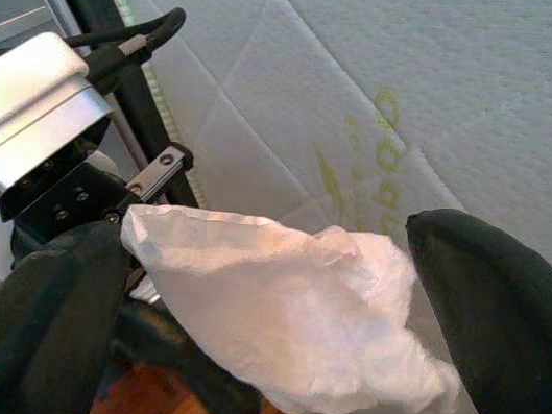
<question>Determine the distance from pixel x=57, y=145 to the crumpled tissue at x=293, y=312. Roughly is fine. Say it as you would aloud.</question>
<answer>seventy-eight millimetres</answer>
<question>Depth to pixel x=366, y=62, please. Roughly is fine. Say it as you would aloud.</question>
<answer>one hundred ninety-four millimetres</answer>
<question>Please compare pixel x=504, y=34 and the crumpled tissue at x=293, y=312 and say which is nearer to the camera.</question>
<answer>the crumpled tissue at x=293, y=312</answer>
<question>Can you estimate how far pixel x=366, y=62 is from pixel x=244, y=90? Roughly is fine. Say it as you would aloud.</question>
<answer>one hundred eleven millimetres</answer>
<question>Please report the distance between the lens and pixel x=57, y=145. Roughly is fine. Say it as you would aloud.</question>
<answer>one hundred fourteen millimetres</answer>
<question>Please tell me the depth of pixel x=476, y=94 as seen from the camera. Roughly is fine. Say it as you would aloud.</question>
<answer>one hundred sixty-five millimetres</answer>
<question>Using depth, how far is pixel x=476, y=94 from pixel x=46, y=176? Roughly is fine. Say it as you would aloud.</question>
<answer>one hundred fifty-six millimetres</answer>
